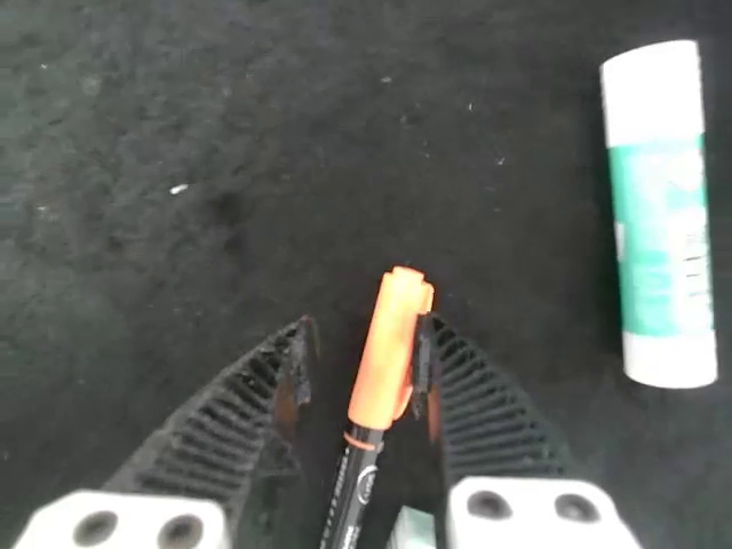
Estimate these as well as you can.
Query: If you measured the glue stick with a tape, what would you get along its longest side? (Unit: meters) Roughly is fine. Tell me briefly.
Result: That's around 0.08 m.
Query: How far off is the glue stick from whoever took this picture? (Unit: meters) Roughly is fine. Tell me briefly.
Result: Estimated at 0.13 m.
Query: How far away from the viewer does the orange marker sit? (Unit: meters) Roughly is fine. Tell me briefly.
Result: Approximately 0.13 m.
